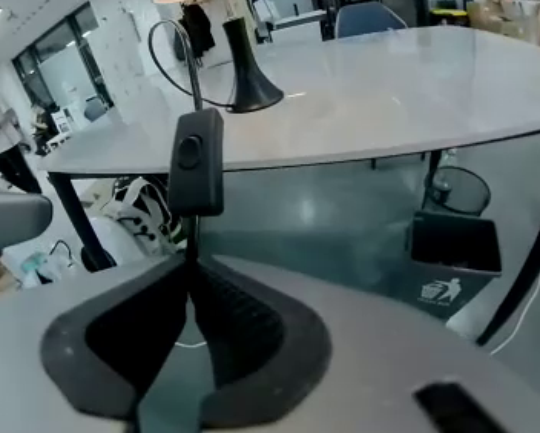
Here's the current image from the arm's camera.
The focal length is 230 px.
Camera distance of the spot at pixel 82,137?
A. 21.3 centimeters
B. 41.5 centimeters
B
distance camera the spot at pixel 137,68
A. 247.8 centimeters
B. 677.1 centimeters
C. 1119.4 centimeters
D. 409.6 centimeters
A
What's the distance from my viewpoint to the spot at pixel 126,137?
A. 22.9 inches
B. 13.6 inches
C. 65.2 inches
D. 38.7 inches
B
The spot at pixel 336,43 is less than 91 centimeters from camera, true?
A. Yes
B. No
A
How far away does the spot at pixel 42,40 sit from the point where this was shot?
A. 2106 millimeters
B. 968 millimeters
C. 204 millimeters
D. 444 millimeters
A
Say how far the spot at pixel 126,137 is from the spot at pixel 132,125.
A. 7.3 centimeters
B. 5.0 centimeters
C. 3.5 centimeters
A
